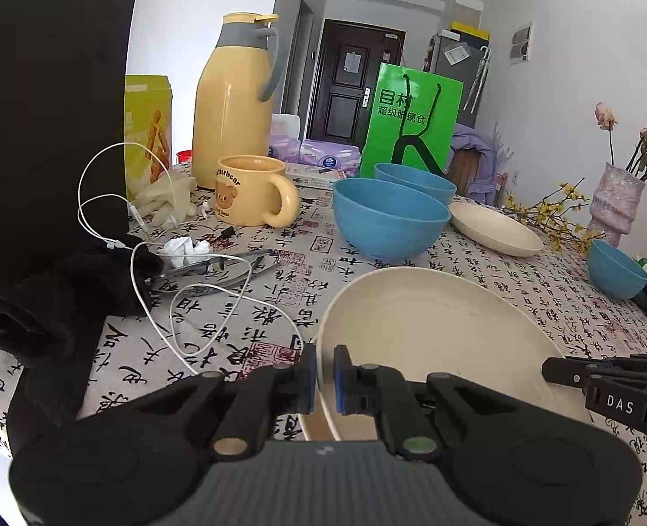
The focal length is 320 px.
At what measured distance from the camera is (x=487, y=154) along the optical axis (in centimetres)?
111.4

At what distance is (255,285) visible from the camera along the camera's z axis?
298 millimetres

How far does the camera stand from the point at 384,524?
0.122 ft

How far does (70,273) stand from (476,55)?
10.894 ft

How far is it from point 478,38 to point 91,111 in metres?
3.365

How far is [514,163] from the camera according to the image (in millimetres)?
1804

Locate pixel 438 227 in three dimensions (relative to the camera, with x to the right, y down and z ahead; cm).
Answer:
(12.3, -3.9, 33.3)

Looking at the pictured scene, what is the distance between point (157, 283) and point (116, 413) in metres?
0.225

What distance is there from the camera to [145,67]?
7.675 ft

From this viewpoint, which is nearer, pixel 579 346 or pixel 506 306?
pixel 506 306

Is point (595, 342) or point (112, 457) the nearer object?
point (112, 457)

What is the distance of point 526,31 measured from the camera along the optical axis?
1.510 meters

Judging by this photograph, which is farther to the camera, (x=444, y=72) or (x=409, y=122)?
(x=444, y=72)

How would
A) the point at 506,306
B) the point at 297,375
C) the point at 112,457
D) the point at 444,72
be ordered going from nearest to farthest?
the point at 112,457 < the point at 297,375 < the point at 506,306 < the point at 444,72

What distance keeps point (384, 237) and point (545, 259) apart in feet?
1.237

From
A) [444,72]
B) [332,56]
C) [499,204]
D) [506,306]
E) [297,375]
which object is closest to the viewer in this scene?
[297,375]

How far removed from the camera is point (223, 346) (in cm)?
22.4

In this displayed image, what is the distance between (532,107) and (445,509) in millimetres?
2272

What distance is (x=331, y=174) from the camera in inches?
24.16

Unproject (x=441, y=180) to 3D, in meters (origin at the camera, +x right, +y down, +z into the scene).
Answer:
(0.215, -0.152, 0.552)

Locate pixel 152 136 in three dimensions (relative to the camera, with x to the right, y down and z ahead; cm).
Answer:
(-26.0, -19.4, 41.9)

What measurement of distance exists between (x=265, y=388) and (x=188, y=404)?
0.072 ft

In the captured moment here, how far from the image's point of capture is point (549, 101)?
1.374m
